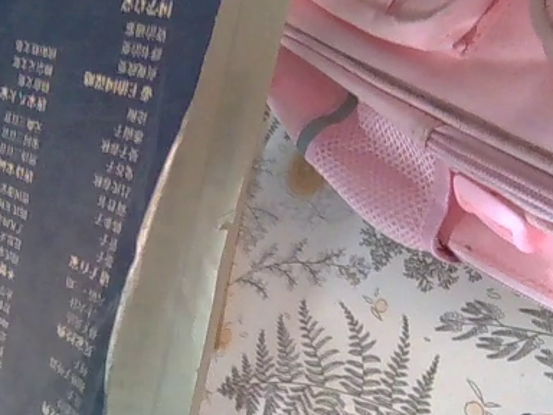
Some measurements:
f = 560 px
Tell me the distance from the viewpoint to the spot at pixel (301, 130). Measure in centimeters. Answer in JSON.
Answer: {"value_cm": 29.1}
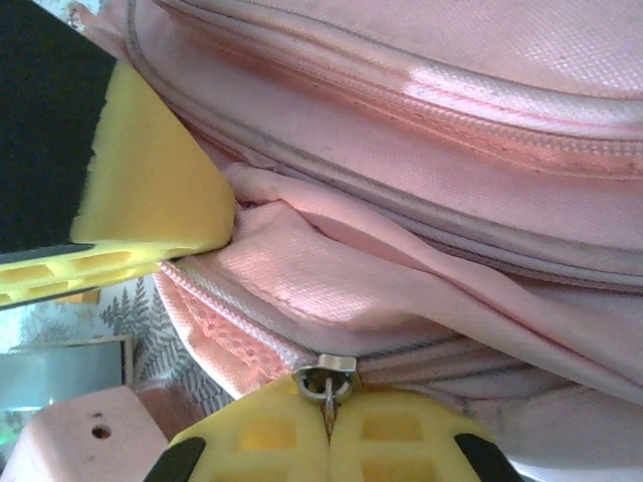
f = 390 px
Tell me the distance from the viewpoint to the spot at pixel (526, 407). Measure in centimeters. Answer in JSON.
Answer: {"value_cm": 7.1}
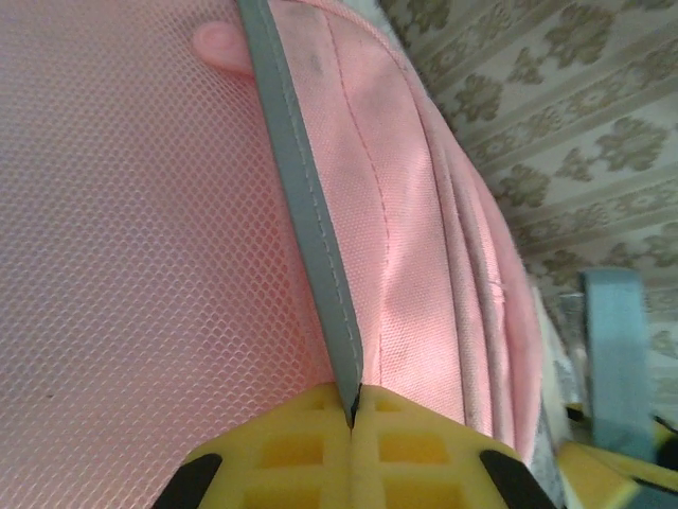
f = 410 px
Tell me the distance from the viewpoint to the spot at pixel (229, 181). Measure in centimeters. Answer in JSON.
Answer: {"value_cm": 11.8}
